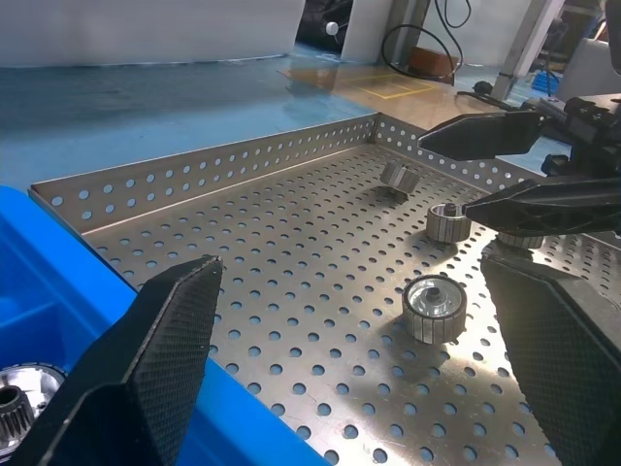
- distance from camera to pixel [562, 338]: 2.8 in.
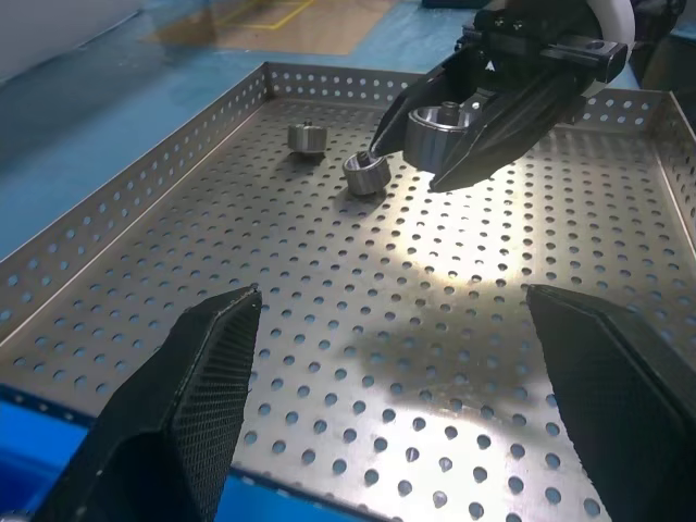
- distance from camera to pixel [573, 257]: 10.7 in.
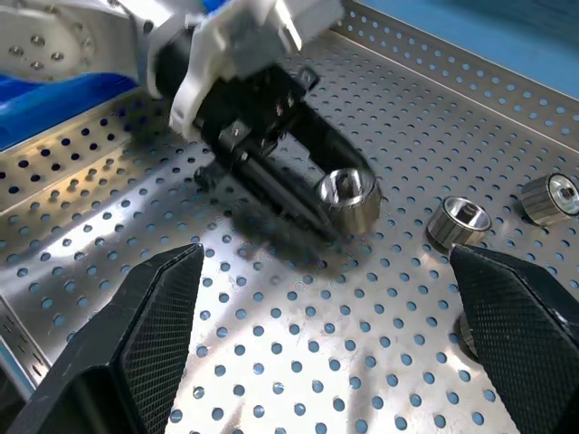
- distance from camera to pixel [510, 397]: 2.9 in.
